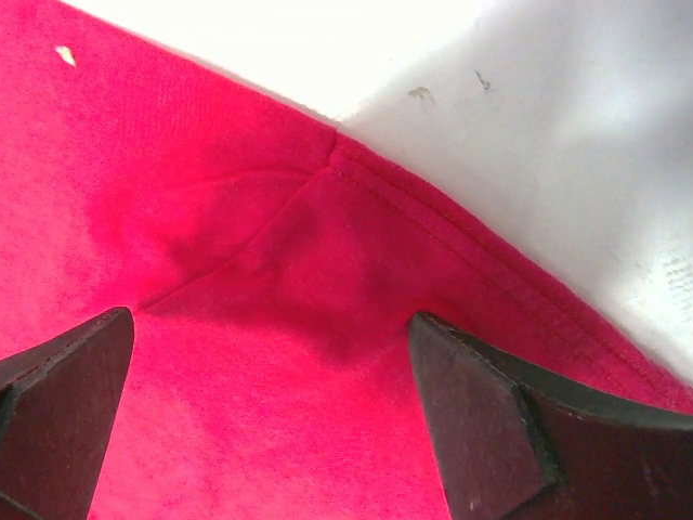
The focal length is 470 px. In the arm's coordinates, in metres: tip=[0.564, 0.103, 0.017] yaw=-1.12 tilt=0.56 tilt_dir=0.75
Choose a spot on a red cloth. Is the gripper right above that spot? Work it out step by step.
Red cloth: at (54, 190)
Where the gripper would land: (269, 316)
Error right in the picture ≈ -0.069 m
Error up in the picture ≈ 0.039 m
Picture right, in the arm's axes = (cos(yaw), sin(yaw)) = (cos(-1.12), sin(-1.12)) = (0.436, -0.900)
Picture up, in the arm's axes = (-sin(yaw), cos(yaw)) = (0.900, 0.436)
Move = error right * picture right + error up * picture up = -0.069 * (0.436, -0.900) + 0.039 * (0.900, 0.436) = (0.005, 0.079) m
Goal = tip + move = (0.564, 0.103) + (0.005, 0.079) = (0.569, 0.182) m
Length of the move = sqrt(0.005^2 + 0.079^2) = 0.079 m
Lined up (within 0.02 m)? 0.079 >= 0.02, so no
